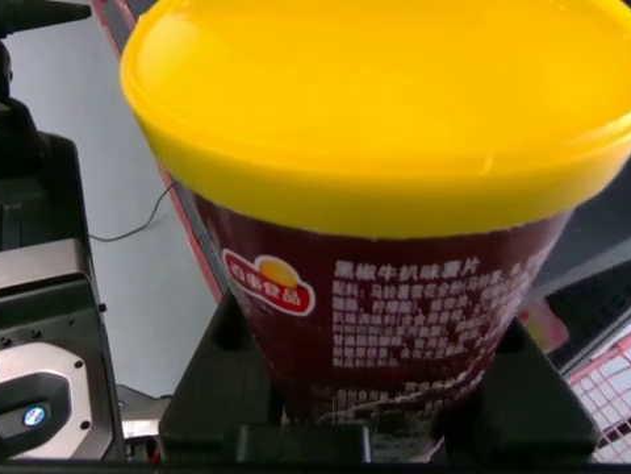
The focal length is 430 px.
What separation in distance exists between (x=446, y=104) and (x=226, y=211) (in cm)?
2.7

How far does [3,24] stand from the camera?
432 mm

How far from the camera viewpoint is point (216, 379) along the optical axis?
8.0 cm

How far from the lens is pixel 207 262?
1219 millimetres

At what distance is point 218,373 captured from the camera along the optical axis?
0.081m

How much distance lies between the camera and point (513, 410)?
73 mm

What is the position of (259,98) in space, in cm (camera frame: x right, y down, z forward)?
(-0.6, -1.5, 4.7)

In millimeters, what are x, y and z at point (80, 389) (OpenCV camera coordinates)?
(-207, 134, 377)

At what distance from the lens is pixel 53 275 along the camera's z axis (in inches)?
16.65

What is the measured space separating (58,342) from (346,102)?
0.446 metres

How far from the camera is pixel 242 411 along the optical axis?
74 mm

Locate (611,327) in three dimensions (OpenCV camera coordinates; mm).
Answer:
(332, 101, 474)

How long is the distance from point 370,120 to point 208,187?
0.019 m

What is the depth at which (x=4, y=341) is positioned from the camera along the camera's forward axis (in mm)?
393

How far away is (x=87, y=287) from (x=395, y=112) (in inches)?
18.16

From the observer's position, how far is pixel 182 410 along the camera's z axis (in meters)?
0.075
